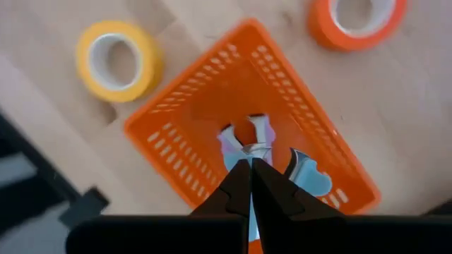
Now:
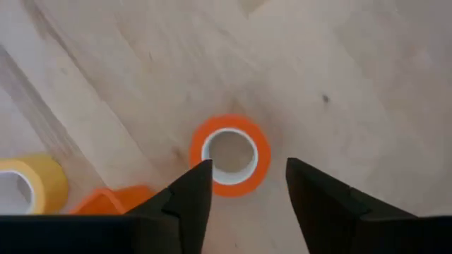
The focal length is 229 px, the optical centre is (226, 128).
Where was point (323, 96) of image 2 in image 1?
out of view
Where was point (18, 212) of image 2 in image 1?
[111, 91]
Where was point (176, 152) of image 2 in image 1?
[287, 16]
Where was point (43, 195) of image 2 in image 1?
[151, 59]
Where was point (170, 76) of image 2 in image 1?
out of view
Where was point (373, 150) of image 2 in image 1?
out of view
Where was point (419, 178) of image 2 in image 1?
out of view
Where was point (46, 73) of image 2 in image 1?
out of view
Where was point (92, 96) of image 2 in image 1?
out of view
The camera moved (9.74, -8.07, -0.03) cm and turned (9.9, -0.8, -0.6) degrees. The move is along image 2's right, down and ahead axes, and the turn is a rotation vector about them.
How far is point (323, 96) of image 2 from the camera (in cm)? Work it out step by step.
Same point in image 1: out of view, so can't triangulate
Depth ≈ 18.8 cm
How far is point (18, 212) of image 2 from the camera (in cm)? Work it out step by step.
Same point in image 1: (111, 91)
Lens distortion: small
With the camera's turn undone = (111, 91) rotated by (-9.9, 0.8, 0.6) degrees = (117, 130)
Disparity in x = 117 − 18 = 99 px
Pixels from centre = 117 − 226 = -109 px
Depth = (focal length × move right − pixels from centre × move ahead) ÷ disparity = (229 × 9.74 − (-109) × (-0.03)) ÷ 99 = (2230.46 − 3.27) ÷ 99 = 2227.19 ÷ 99 = 22.5 cm
